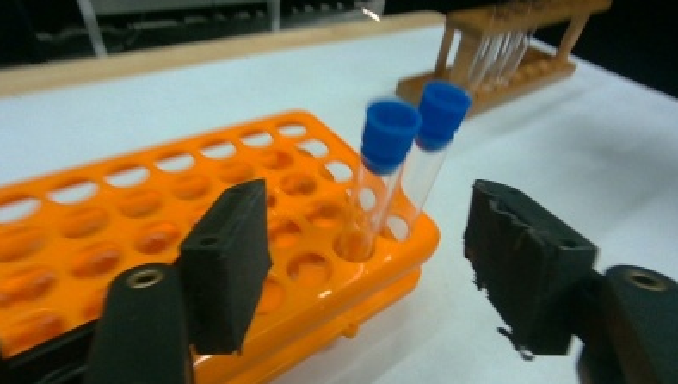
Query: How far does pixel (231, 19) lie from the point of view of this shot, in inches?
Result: 82.7 in.
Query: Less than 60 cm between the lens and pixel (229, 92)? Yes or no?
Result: Yes.
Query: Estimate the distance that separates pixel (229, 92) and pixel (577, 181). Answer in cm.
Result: 30.0 cm.
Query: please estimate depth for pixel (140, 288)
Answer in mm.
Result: 66 mm.
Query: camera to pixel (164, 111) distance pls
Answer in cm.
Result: 30.2 cm.
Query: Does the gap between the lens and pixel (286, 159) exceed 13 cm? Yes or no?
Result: Yes.
